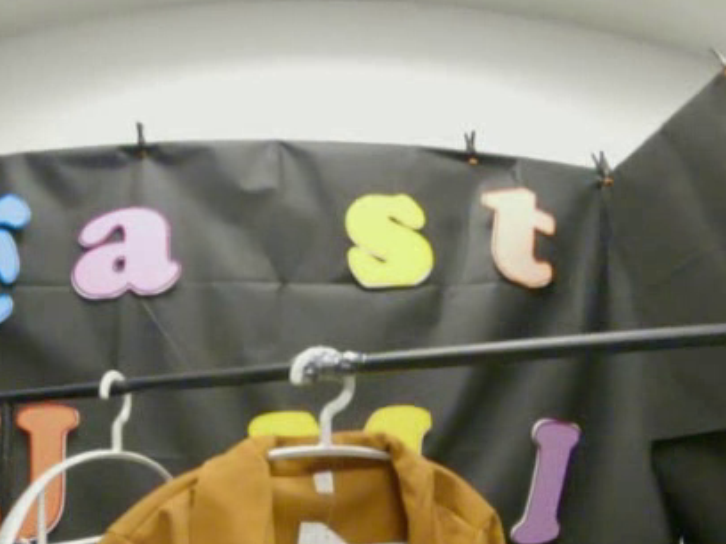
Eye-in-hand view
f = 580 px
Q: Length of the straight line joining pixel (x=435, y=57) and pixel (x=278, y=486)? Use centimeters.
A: 179.3 cm
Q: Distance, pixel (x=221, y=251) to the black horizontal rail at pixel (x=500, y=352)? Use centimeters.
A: 76.2 cm
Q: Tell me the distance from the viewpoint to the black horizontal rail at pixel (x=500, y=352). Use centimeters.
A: 40.2 cm
